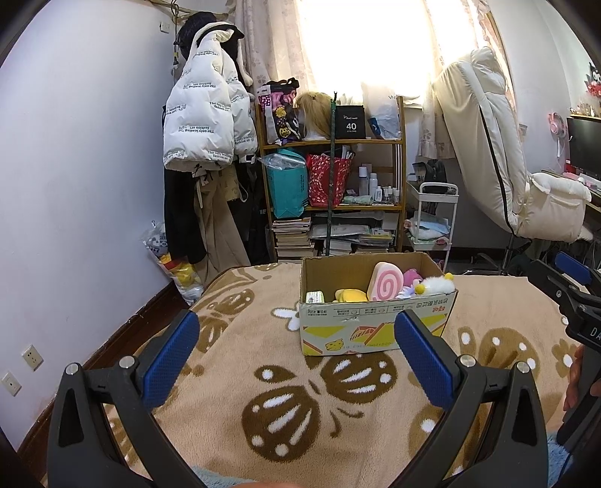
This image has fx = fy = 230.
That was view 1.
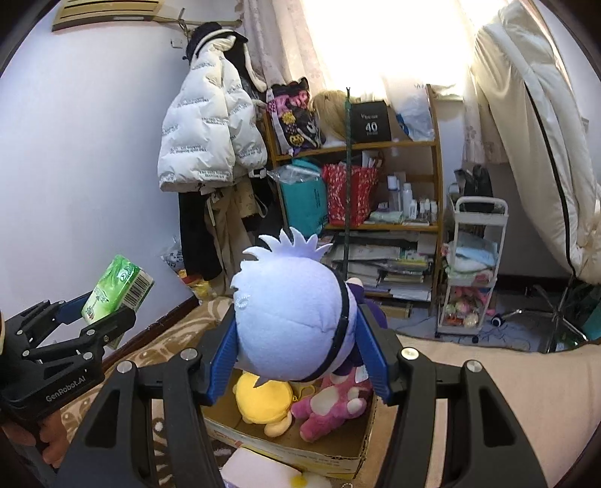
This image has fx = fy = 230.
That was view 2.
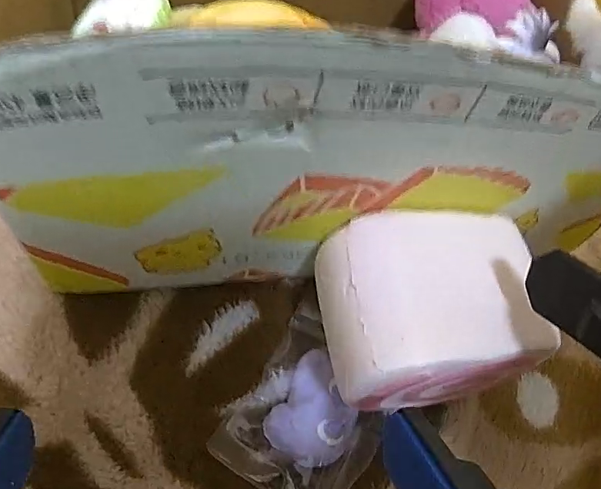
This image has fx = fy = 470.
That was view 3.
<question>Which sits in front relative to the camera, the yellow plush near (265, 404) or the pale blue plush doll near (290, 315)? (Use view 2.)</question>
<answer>pale blue plush doll</answer>
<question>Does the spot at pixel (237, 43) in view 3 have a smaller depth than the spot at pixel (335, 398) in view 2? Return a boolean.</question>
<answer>true</answer>
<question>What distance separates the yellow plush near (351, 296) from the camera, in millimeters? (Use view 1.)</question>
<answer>403</answer>
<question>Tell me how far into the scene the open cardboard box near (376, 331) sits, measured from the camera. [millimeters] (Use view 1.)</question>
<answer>311</answer>
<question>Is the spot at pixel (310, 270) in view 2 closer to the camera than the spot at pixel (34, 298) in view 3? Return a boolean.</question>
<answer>true</answer>
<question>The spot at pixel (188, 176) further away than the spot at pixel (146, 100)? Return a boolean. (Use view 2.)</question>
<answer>false</answer>
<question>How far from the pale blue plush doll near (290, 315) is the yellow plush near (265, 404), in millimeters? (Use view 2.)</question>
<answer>232</answer>
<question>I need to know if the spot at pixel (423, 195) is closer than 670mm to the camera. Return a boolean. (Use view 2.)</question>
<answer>false</answer>
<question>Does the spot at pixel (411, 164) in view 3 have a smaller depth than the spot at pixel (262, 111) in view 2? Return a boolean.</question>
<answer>true</answer>
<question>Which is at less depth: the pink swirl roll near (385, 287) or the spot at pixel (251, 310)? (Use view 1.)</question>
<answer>pink swirl roll near (385, 287)</answer>
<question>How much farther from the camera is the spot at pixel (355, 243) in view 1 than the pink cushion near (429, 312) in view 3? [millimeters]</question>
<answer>1098</answer>
